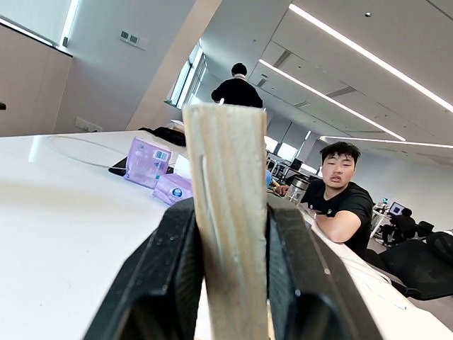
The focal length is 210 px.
Determine whether the purple tissue pack at <146, 163> is narrower than 170 mm. Return a boolean.
=> true
